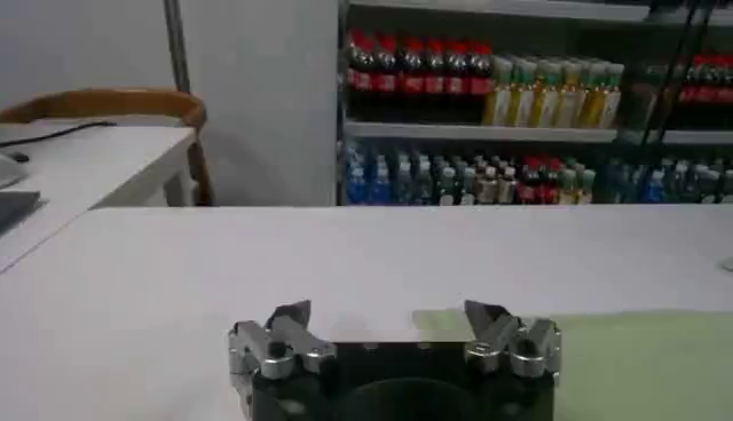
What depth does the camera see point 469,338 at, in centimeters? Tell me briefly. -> Seen from the camera, point 469,338 lies at a depth of 27.3 centimeters.
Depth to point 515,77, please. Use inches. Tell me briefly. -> The estimated depth of point 515,77 from the camera is 45.8 inches.
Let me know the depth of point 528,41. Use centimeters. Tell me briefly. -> Point 528,41 lies at roughly 143.5 centimeters from the camera.
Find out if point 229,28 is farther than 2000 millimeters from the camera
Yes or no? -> no
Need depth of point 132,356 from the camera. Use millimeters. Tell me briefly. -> Point 132,356 lies at roughly 245 millimeters from the camera.
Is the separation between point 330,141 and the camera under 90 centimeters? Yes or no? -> no
